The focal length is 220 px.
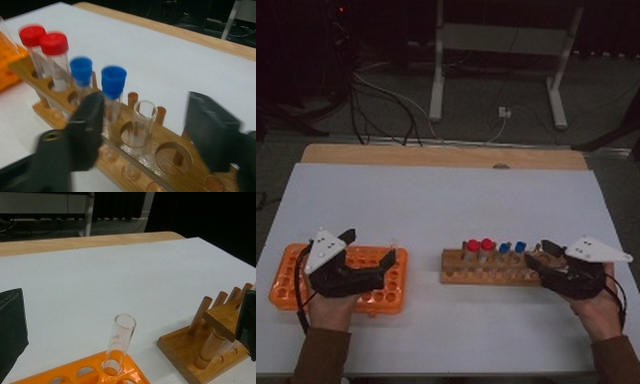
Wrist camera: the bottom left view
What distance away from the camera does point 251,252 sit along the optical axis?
1029mm

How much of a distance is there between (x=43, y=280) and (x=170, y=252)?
0.326 metres

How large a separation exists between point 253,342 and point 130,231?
240.4 cm

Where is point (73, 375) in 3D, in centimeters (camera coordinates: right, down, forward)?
(-4.2, 6.8, 16.2)

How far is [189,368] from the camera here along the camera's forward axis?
9.32 inches

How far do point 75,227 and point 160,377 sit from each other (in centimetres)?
212.4

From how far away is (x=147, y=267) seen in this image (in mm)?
440

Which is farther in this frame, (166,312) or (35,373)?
(166,312)

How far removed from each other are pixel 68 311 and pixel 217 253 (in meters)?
0.459

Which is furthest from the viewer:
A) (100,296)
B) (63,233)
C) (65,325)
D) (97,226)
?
(97,226)

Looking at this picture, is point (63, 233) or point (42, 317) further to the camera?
point (63, 233)

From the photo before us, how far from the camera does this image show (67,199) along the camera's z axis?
1.670 m

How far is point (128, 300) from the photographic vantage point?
337 mm

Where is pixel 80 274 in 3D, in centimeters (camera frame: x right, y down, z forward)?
(-8.2, -2.3, 36.6)

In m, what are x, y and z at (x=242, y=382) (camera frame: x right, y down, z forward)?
(0.133, 0.110, 0.259)

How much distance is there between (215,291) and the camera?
42.3 cm

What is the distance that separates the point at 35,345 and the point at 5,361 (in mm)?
175

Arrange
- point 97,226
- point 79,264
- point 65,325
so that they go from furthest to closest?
point 97,226
point 79,264
point 65,325

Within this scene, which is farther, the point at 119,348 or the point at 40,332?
the point at 40,332

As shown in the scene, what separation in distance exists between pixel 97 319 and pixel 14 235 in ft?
5.858

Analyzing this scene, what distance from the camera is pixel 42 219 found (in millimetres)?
2121

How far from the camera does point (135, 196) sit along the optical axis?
8.369 feet

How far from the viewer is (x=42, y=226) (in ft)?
6.598
